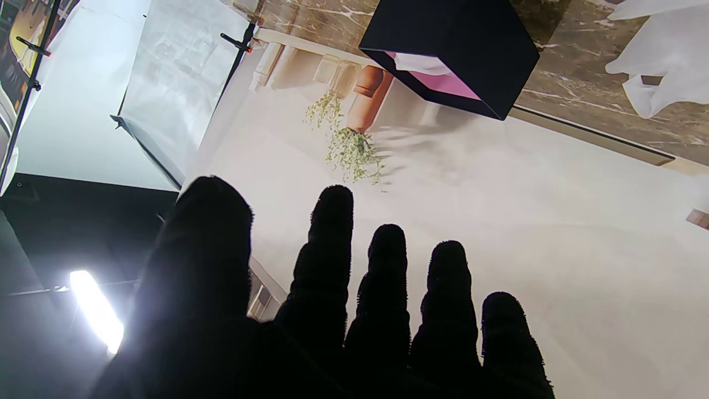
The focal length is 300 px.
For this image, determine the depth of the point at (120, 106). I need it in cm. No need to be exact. 233 cm.
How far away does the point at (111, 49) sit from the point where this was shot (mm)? 2063 mm.
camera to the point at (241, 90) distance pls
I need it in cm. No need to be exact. 109 cm.
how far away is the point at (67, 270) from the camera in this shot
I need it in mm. 2166 mm.
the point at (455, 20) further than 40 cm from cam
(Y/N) N.
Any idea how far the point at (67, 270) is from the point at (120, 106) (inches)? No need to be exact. 50 in.
